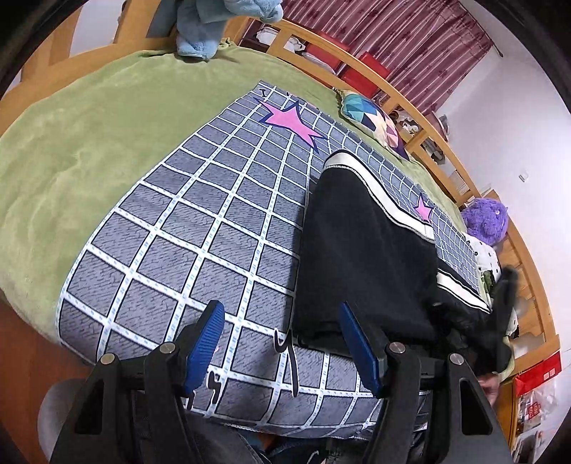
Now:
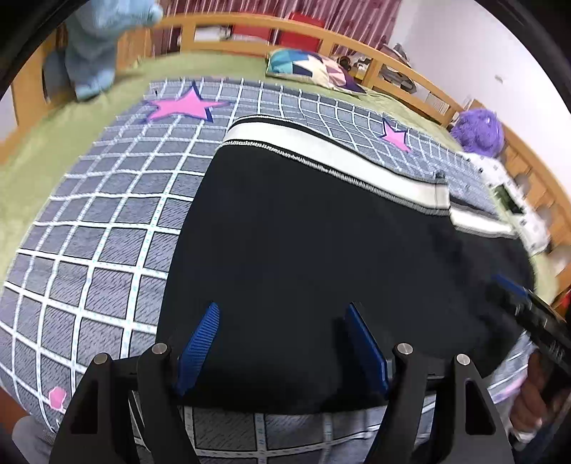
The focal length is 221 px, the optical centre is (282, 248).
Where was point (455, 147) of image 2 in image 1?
[461, 227]
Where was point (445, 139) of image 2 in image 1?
[455, 218]
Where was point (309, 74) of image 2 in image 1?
[373, 128]
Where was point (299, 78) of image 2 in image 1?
[364, 128]
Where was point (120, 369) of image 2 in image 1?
on the gripper
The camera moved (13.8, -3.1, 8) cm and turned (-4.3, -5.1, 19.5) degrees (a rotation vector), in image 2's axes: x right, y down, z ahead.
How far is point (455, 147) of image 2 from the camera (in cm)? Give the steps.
Same point in image 1: (461, 227)
Lens distortion: too large to triangulate
Depth by eye ~ 83.9 cm
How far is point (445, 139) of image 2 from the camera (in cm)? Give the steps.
Same point in image 1: (455, 218)
Lens distortion: too large to triangulate
Depth by eye ~ 85.5 cm
